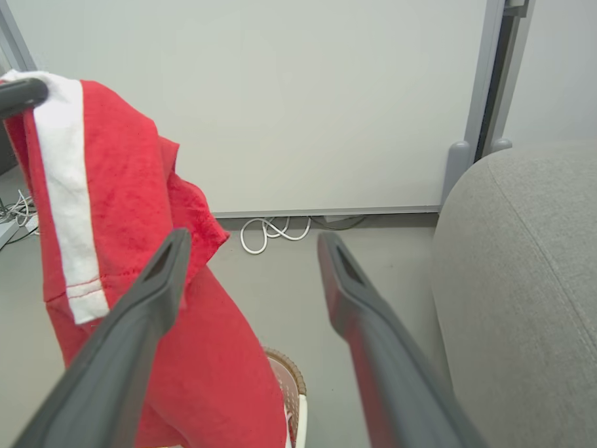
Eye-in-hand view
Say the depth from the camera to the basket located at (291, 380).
420 millimetres.

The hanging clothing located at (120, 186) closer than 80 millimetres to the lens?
No.

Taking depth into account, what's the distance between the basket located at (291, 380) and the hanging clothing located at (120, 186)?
374 millimetres.

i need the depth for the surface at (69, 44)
645 millimetres.

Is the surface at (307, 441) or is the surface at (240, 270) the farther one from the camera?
The surface at (240, 270).

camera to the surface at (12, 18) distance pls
614 millimetres.

